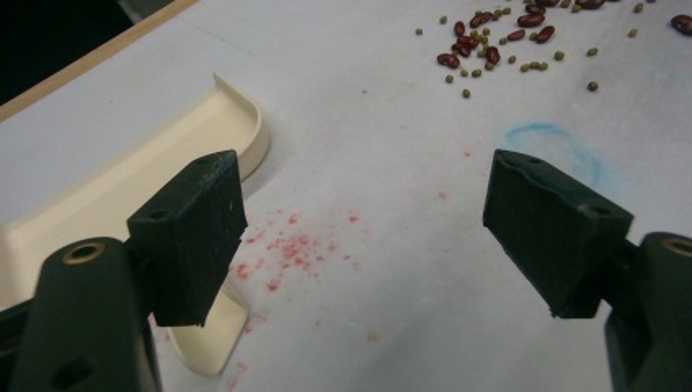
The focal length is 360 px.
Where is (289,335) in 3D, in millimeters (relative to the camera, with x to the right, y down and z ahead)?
(-24, 60, 152)

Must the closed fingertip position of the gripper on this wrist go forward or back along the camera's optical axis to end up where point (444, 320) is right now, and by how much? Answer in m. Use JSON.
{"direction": "forward", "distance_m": 0.033}

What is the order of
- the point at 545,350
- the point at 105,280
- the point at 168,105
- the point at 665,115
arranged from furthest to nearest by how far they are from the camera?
1. the point at 168,105
2. the point at 665,115
3. the point at 545,350
4. the point at 105,280

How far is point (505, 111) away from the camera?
19.5 centimetres

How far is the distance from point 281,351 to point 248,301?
3.0 centimetres

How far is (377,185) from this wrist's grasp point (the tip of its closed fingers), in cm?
8.0

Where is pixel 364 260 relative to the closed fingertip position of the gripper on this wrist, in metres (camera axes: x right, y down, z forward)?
(0.004, 0.034, 0.056)

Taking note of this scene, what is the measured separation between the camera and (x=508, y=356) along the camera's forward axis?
5.06 inches

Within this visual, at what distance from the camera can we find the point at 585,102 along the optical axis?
7.34 inches

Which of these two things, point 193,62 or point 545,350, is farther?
point 193,62

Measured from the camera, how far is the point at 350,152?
0.673 ft

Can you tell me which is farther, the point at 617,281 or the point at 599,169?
the point at 599,169

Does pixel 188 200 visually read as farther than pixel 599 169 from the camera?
No

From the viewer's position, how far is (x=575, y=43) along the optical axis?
21.3 centimetres

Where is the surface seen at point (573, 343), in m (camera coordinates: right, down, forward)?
(0.082, 0.053, 0.126)

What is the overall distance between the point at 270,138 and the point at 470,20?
164 mm

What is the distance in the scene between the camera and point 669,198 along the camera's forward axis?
0.485 feet

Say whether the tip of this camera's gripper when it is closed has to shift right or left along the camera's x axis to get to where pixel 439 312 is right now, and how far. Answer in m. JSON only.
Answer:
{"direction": "right", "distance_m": 0.033}

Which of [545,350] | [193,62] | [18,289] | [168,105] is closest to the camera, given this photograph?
[545,350]

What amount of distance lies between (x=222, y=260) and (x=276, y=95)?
18.5 centimetres

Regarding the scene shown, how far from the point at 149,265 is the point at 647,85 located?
9.33 inches

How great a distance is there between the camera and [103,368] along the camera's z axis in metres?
0.05

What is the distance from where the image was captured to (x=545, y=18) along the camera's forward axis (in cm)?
23.2

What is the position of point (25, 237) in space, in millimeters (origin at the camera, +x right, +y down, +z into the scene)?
(-206, 26, 225)

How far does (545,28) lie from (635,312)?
0.712 feet

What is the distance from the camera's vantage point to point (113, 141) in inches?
10.56

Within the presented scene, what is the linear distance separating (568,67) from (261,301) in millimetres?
211
